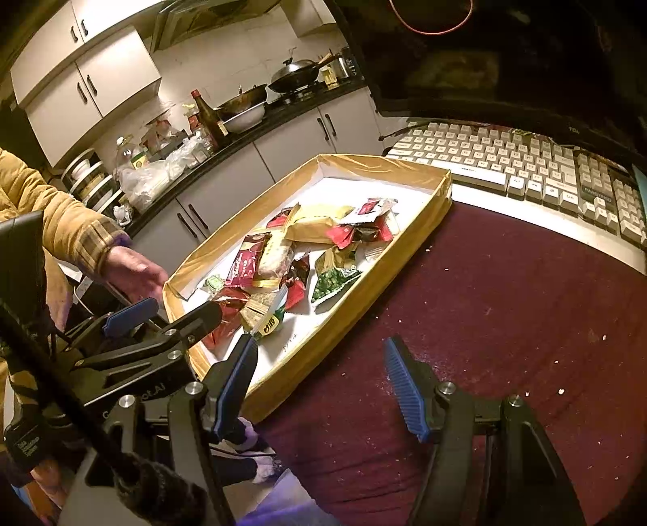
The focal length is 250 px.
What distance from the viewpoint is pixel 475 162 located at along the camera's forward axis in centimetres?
25.2

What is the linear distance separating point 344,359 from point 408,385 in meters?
0.108

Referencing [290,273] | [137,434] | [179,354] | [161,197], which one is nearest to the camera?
[137,434]

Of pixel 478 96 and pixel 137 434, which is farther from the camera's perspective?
pixel 478 96

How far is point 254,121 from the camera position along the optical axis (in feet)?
2.897

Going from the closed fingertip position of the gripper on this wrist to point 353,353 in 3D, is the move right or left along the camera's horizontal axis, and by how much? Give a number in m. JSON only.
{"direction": "right", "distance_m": 0.024}

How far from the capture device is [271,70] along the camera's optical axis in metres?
1.171

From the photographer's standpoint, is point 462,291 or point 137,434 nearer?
point 137,434

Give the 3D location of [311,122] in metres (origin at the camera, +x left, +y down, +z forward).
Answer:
(0.045, -0.708, 1.016)

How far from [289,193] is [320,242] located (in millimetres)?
143

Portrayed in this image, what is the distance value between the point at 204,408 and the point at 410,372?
0.077m

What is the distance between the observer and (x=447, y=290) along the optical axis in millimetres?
192

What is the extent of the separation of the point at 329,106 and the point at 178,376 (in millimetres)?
1292

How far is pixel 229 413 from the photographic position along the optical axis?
0.240 ft

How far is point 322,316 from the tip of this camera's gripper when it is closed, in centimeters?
8.8

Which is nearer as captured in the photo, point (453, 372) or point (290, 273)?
point (453, 372)

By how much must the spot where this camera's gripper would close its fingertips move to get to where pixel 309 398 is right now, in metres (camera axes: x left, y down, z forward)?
(0.010, 0.058, 0.044)

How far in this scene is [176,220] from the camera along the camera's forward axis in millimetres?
818

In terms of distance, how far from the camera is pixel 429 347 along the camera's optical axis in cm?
16.7

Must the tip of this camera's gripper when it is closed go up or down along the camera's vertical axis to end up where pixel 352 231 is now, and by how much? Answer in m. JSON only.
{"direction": "up", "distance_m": 0.076}

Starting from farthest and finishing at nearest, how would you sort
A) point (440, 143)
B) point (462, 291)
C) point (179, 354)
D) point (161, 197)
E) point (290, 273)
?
1. point (161, 197)
2. point (440, 143)
3. point (290, 273)
4. point (462, 291)
5. point (179, 354)

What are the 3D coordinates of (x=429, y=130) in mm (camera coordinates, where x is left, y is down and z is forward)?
(-172, -229, 322)

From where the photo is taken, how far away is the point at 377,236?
23.3 centimetres

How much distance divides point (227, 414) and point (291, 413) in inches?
4.46

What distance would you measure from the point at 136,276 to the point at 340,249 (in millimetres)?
305

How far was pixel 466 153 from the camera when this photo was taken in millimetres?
264

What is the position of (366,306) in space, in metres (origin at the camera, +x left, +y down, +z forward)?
(-0.036, 0.025, 0.195)
